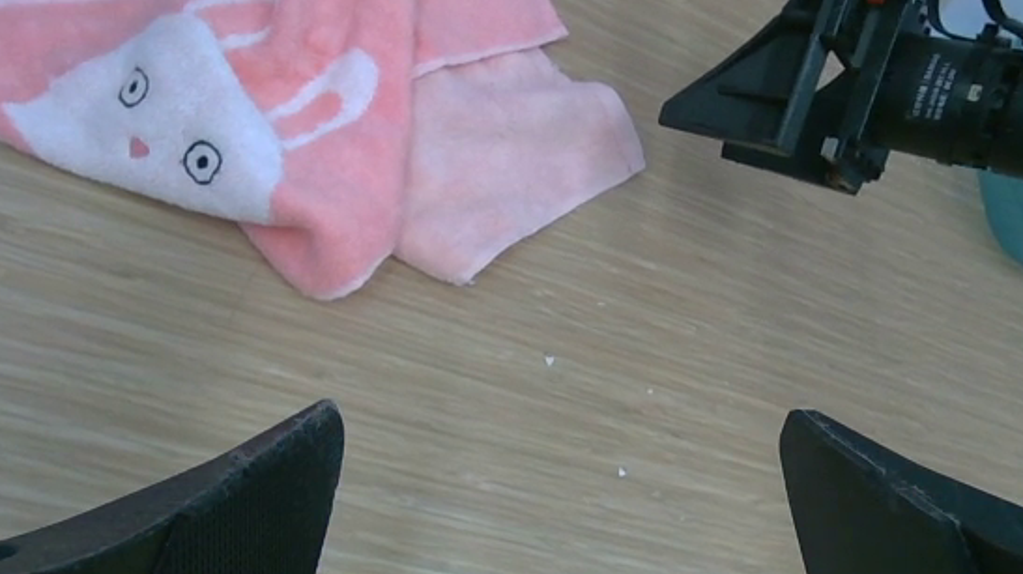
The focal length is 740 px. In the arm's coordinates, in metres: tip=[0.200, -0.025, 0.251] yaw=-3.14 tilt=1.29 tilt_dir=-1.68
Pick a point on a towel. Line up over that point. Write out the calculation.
Towel: pixel (341, 88)
Going straight down, the gripper lands at: (387, 553)
Error right in the image: about -0.054 m
Error up in the image: about 0.231 m
Image right, in the arm's axes = (cos(yaw), sin(yaw)) = (cos(-3.14), sin(-3.14)) = (-1.000, -0.002)
Image up, in the arm's axes = (-sin(yaw), cos(yaw)) = (0.002, -1.000)
Move = error right * image right + error up * image up = -0.054 * (-1.000, -0.002) + 0.231 * (0.002, -1.000) = (0.054, -0.231) m
New position = tip + move = (0.200, -0.025) + (0.054, -0.231) = (0.254, -0.256) m
Distance to move = sqrt(0.054^2 + (-0.231)^2) = 0.237 m
Lined up before moving (within 0.02 m)? 0.237 >= 0.02, so no
